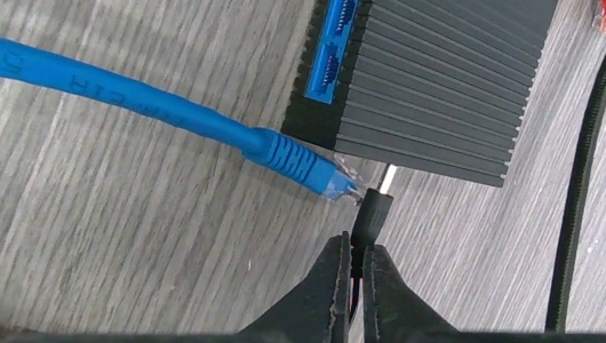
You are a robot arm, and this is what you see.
How far back is the surface at [364, 279] relative to the surface at [398, 316], as seen by the camera? A rough figure will do.
=> Around 23 mm, I think.
What's the distance between the surface at [398, 316] and the surface at [583, 317]? A rough figure will do.
=> Around 227 mm.
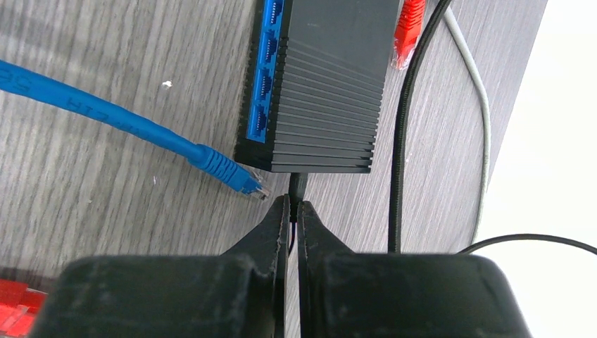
What's the distance between the surface at [374, 172] and the surface at [539, 309]? A rough figure will do.
=> Around 313 mm.
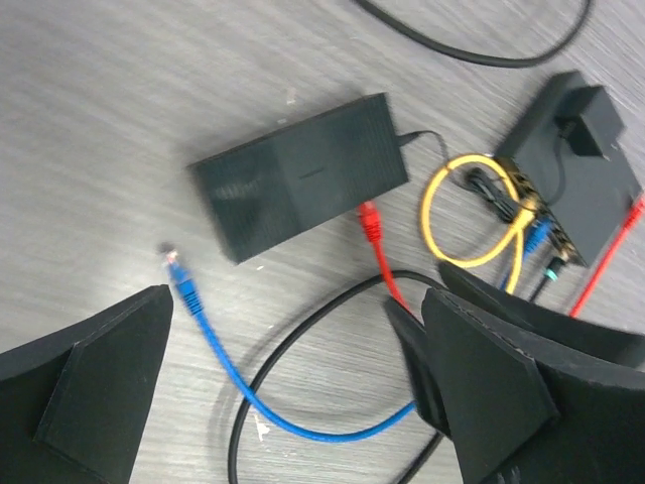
What's the distance between the surface at [148, 116] and the surface at [535, 141]? A rough figure will do.
=> Around 302 mm.
